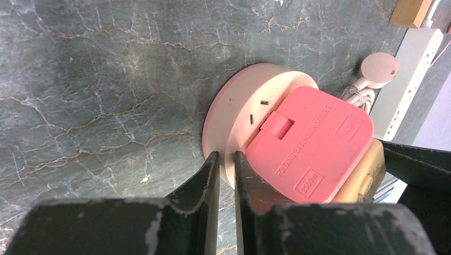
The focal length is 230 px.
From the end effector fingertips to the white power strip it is 32 centimeters.
